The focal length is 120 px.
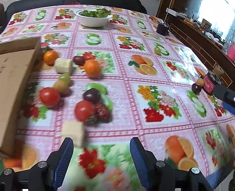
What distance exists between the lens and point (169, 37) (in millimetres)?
555

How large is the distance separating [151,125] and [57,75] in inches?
7.91

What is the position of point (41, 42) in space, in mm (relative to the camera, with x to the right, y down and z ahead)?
(-223, -167, 304)

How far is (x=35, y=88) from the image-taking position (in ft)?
0.639

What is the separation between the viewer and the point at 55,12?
436 millimetres

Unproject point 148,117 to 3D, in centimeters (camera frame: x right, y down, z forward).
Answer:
(5.3, 3.7, 20.7)

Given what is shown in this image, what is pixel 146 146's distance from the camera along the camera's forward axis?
0.170 m

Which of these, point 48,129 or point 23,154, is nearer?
point 23,154

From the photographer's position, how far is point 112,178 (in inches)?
5.01

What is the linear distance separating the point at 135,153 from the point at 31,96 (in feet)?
0.634

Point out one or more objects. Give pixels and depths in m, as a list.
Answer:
- strawberry (102, 111): 0.177 m
- dark plum (91, 95): 0.188 m
- small dark pot (162, 28): 0.533 m

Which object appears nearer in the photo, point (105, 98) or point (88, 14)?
point (105, 98)

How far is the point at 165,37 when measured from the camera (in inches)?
20.84

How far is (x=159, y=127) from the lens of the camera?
19.8 cm

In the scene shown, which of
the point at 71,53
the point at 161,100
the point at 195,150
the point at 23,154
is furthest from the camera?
the point at 71,53

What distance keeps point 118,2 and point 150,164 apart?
1704 mm

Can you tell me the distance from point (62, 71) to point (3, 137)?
166mm

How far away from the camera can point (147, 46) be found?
0.407 m
